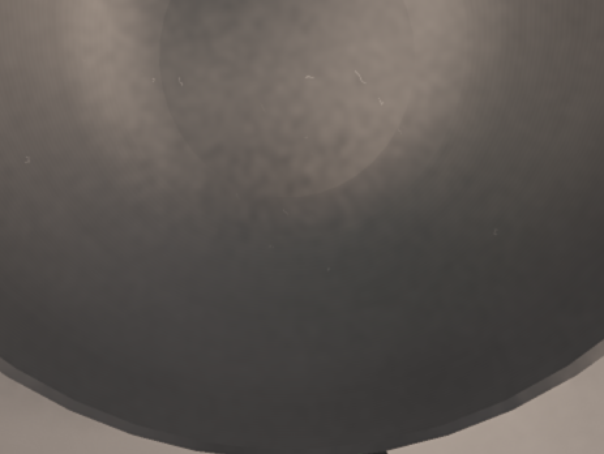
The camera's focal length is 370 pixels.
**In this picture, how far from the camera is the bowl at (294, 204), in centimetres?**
9.9cm

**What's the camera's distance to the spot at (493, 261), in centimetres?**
8.4cm

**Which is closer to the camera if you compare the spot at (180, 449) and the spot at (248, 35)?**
the spot at (248, 35)

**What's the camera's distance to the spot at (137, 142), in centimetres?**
9.3cm

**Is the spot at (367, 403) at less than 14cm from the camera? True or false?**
true

